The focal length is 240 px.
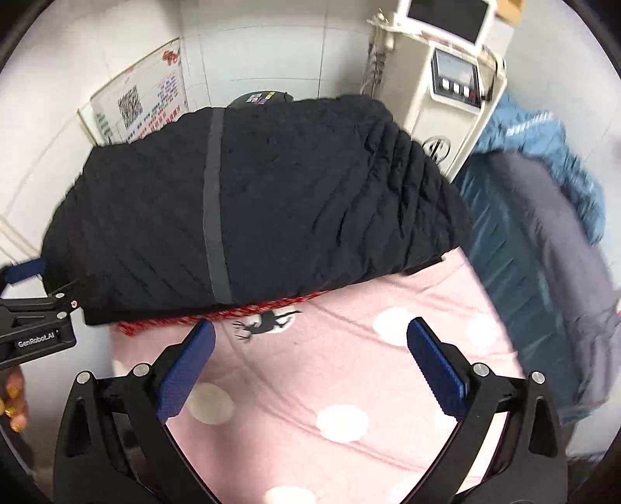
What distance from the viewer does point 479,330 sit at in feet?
1.199

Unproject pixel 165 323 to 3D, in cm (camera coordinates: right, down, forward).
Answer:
(-23.0, 11.1, 33.0)

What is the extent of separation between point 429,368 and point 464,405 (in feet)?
0.104

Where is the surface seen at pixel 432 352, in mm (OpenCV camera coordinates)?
(53, 41, 85)

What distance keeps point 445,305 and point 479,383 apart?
385 mm

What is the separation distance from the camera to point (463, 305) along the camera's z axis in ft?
1.269

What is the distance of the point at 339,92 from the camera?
113.0cm

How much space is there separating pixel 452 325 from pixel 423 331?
356mm

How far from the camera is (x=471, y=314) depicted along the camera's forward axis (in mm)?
380

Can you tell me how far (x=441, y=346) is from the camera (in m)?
0.083

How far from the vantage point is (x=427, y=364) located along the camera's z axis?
89mm

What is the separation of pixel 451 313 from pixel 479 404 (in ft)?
1.304

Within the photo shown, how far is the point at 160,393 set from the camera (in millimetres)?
59

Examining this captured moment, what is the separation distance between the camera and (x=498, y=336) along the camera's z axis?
1.191ft
